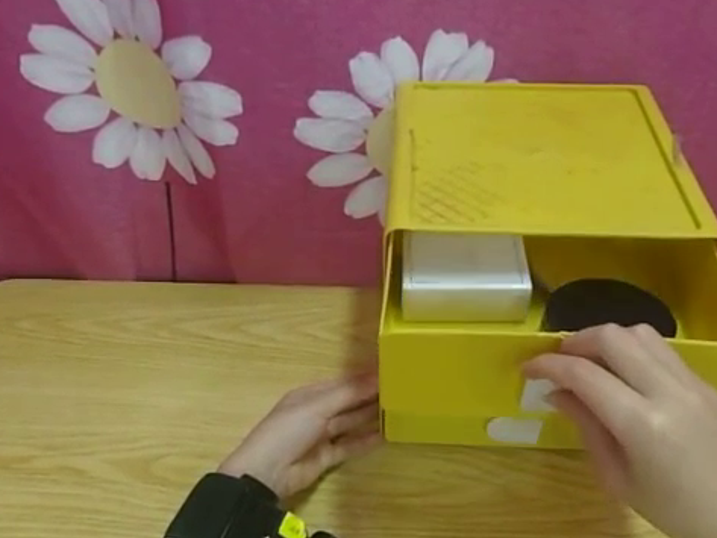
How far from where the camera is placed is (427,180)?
1.542ft

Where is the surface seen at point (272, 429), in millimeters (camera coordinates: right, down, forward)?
(-55, 115, 481)

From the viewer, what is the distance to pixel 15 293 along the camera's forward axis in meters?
0.711

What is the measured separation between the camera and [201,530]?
0.435 metres

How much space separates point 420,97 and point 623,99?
143mm

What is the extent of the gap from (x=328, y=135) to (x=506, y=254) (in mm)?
215

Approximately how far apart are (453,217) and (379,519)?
240 mm

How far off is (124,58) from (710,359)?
1.603 ft

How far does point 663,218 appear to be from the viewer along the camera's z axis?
43.8 cm

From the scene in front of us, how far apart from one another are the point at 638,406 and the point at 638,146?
0.824 feet

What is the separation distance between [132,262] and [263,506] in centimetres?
34.8

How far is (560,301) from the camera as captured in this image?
0.545 m

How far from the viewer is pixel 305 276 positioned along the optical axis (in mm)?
733

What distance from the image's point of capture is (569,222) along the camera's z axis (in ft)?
1.434

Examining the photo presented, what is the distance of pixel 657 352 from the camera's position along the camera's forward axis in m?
0.323

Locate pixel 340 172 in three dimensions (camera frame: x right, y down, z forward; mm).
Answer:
(-15, -88, 630)

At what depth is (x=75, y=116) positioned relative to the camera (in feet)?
2.038

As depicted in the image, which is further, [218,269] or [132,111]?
[218,269]

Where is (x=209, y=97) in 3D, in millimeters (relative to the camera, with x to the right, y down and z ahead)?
(-113, -144, 583)
